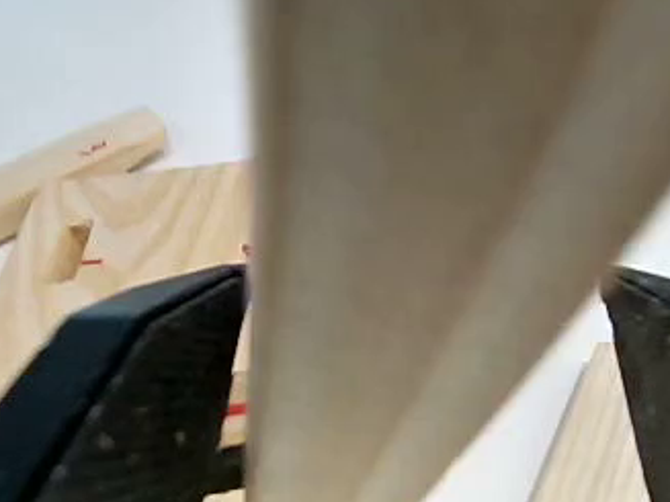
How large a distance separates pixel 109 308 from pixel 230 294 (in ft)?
0.055

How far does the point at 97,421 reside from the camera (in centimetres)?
6.5

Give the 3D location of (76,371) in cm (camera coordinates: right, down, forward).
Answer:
(-2.6, 1.2, 6.9)

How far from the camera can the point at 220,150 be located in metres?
0.345

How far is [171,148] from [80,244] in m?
0.076

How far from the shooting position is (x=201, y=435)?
8.5 cm

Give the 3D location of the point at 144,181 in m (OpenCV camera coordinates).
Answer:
(-0.092, -0.034, 0.324)

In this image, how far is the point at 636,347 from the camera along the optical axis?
8.0cm

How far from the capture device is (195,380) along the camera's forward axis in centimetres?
8.4

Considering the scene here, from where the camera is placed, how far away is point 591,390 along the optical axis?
7.82 inches

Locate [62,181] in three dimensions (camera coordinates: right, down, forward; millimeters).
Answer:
(-129, -34, 322)

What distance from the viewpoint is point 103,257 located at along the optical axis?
0.971 feet

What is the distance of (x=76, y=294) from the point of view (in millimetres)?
284

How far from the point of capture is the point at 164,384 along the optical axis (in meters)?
0.077
